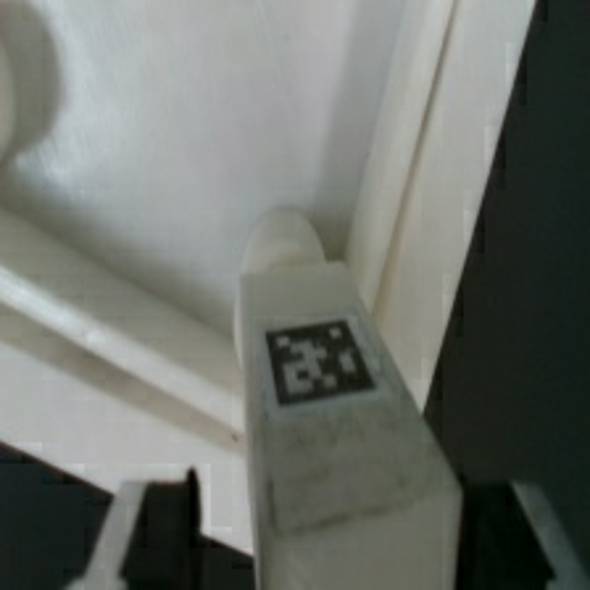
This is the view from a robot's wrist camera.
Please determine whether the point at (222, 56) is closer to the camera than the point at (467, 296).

Yep

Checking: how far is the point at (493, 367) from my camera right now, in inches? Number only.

6.9

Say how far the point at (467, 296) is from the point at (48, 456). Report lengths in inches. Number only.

6.2

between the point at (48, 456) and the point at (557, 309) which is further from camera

point at (557, 309)

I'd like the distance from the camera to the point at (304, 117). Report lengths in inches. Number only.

5.9

